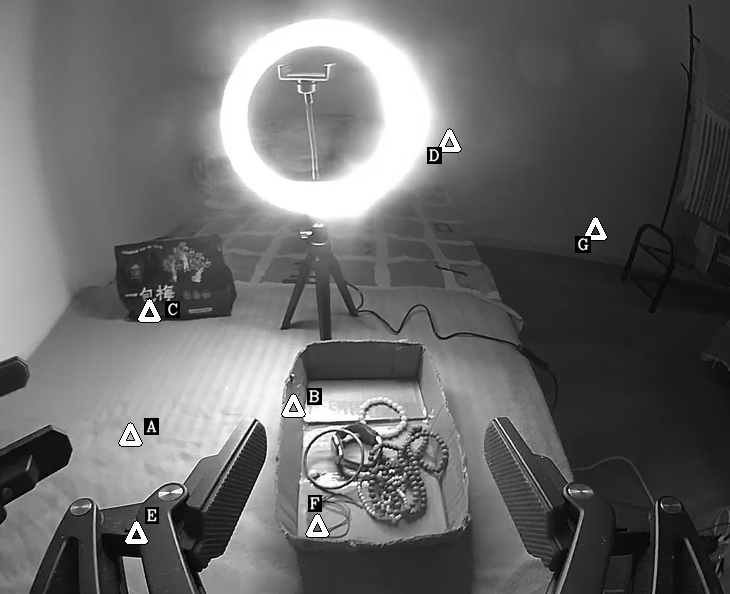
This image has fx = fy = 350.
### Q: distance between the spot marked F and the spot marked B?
About 14.4 centimeters.

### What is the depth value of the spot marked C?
About 57.0 centimeters.

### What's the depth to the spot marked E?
About 5.2 centimeters.

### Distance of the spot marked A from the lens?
About 36.3 centimeters.

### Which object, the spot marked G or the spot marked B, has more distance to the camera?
The spot marked G.

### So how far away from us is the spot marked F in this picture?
About 28.0 centimeters.

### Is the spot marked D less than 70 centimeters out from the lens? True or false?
False.

